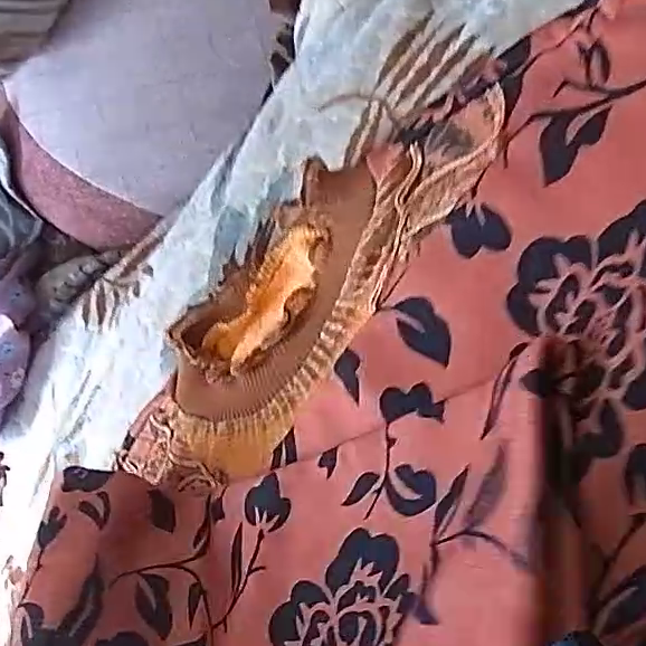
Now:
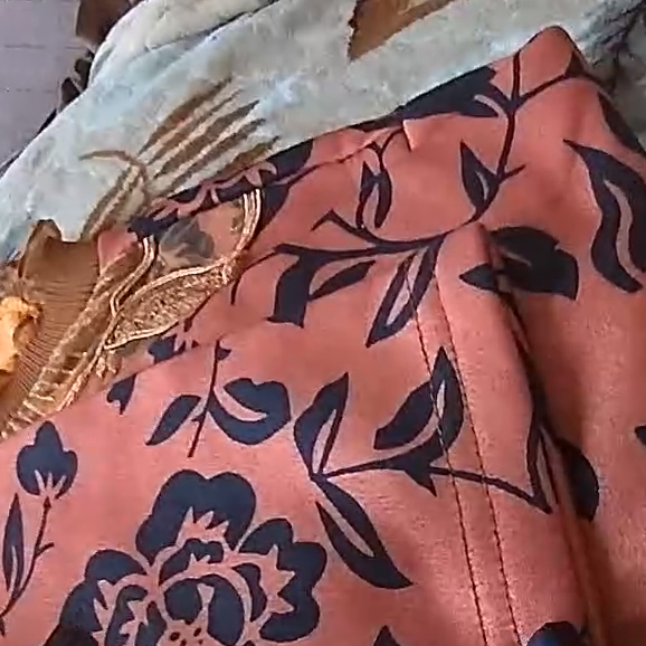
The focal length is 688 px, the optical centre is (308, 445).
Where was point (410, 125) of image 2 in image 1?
[604, 3]
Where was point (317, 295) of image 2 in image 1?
[575, 142]
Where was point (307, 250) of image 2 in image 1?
[556, 112]
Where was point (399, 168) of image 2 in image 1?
[608, 35]
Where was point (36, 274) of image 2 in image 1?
[317, 201]
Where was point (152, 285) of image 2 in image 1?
[428, 181]
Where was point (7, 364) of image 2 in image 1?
[308, 282]
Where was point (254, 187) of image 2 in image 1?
[492, 82]
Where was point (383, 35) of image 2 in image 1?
out of view
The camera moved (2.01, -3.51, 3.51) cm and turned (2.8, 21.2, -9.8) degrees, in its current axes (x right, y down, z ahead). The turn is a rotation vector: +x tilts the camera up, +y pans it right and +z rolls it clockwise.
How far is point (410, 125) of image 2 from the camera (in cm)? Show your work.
Match in image 1: (604, 3)
Lens distortion: too large to triangulate
Depth by eye ≈ 17.9 cm
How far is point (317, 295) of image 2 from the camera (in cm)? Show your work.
Match in image 1: (575, 142)
Lens distortion: too large to triangulate
Depth by eye ≈ 17.1 cm
